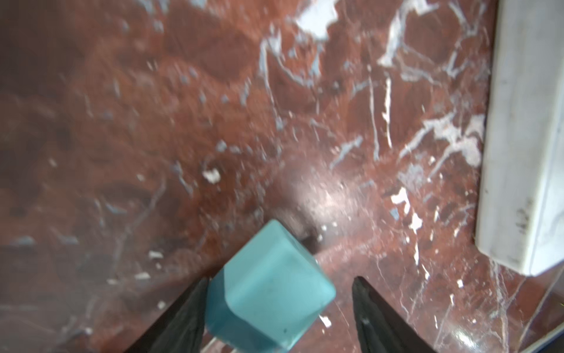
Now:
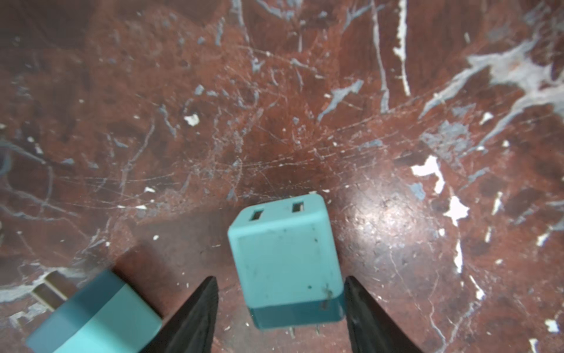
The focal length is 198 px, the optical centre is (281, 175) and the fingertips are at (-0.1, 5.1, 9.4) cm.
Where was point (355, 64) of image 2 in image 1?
[357, 125]
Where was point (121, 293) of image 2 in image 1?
out of view
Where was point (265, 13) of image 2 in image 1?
[289, 80]
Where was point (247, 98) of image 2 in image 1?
[270, 153]
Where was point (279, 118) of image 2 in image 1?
[298, 169]
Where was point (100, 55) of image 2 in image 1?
[88, 108]
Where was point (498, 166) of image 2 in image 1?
[437, 191]
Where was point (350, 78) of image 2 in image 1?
[353, 135]
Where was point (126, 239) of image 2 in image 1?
[118, 318]
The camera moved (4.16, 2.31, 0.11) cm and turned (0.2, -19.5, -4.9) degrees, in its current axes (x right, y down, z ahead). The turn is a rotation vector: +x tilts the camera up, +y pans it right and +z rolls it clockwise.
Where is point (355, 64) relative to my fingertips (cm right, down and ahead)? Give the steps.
In image 1: (357, 125)
Lens distortion: small
Without the rotation = (357, 125) rotated by (-0.2, 19.5, 4.9) degrees = (455, 126)
Shift in x = 455 - 355 = 100 px
Pixels from centre = 455 - 281 = 174 px
Depth = (focal length × move right - pixels from centre × move ahead) / shift = (198 × 4.16 - 174 × 0.11) / 100 = (823.68 - 19.14) / 100 = 804.54 / 100 = 8.0 cm
Right of the camera ≈ 3.0 cm
Down from the camera ≈ -4.2 cm
From the fingertips = (right, down, depth) - fingertips = (3.0, -4.2, 8.0) - (-0.1, 5.1, 9.4) = (3.1, -9.3, -1.4) cm
If I closed now, would that point be between the fingertips? no
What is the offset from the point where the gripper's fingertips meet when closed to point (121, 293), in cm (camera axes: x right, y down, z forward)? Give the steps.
In image 1: out of view, so can't triangulate
Estimated depth ≈ 11.0 cm
Right of the camera ≈ -8.9 cm
Down from the camera ≈ 6.1 cm
From the fingertips = (right, down, depth) - fingertips = (-8.9, 6.1, 11.0) - (-0.1, 5.1, 9.4) = (-8.8, 1.0, 1.6) cm
If I closed now, would that point be between the fingertips? no
